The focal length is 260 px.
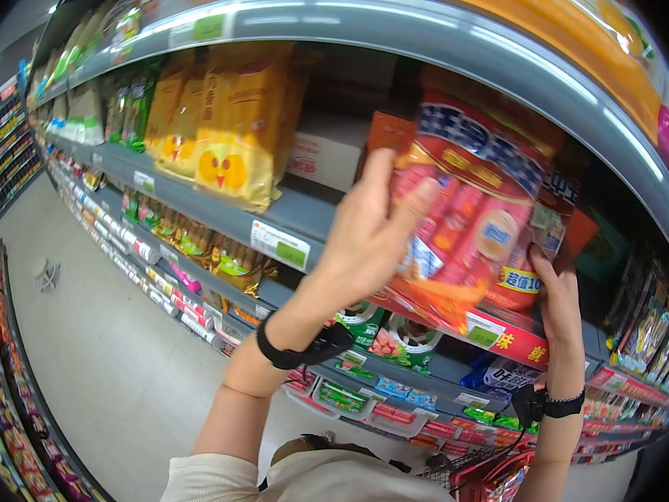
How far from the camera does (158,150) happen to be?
35.2cm

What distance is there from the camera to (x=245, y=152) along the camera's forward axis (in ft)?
0.880

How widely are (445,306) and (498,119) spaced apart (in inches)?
6.15

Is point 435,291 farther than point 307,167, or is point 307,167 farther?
point 307,167

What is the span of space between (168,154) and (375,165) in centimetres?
34.3

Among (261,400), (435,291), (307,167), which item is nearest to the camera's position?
(435,291)

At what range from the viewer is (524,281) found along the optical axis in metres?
0.231

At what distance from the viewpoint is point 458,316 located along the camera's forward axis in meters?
0.202

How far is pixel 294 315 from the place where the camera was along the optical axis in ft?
0.690

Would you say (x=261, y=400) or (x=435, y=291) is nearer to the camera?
(x=435, y=291)

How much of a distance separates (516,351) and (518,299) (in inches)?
2.91

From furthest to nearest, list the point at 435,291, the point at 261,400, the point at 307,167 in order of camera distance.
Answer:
1. the point at 307,167
2. the point at 261,400
3. the point at 435,291

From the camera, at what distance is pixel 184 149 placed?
0.319m

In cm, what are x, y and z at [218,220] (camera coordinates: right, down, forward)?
(-15.8, -4.2, 32.7)

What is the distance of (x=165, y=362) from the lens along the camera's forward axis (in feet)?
3.868

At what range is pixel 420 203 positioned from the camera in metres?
0.179

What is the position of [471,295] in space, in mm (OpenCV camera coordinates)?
(115, 37, 192)

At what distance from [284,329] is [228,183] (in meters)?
0.193

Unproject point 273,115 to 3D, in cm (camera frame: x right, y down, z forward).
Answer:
(-6.8, -15.6, 26.2)

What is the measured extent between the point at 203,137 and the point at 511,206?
346 millimetres

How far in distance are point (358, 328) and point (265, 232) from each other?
0.818 feet

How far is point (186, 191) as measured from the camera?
33.2 centimetres
